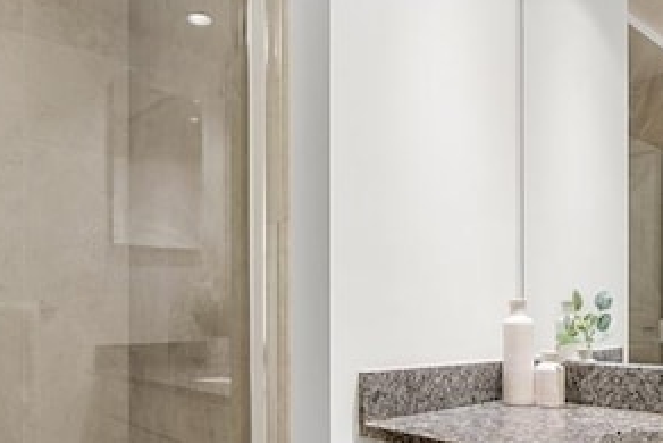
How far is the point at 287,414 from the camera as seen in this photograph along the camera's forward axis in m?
1.31

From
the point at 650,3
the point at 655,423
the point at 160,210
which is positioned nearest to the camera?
the point at 655,423

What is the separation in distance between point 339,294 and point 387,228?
19 centimetres

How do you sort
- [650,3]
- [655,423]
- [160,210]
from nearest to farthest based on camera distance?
[655,423], [650,3], [160,210]

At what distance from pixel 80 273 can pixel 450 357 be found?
46.6 inches

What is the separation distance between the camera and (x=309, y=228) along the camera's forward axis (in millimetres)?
1302

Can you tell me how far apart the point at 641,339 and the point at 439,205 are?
0.59 metres

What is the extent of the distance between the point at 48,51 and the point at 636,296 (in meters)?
1.82

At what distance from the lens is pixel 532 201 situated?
166 centimetres

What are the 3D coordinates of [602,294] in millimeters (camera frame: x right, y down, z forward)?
(693, 189, 1553)

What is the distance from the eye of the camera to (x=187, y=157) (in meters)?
1.76

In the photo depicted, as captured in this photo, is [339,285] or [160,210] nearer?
[339,285]

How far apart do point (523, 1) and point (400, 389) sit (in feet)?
3.60

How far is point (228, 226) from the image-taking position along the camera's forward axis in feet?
4.98

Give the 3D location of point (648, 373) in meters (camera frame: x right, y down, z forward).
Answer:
(0.74, 0.36, 1.39)

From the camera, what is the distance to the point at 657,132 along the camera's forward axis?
4.89ft

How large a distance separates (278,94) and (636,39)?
0.88 m

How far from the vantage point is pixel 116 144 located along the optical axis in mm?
2034

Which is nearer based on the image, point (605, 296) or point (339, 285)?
point (339, 285)

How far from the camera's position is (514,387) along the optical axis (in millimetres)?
1443

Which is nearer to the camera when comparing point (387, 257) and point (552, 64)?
point (387, 257)

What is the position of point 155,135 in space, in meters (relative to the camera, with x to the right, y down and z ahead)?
(-0.50, -0.24, 1.92)

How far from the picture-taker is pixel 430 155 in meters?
1.46
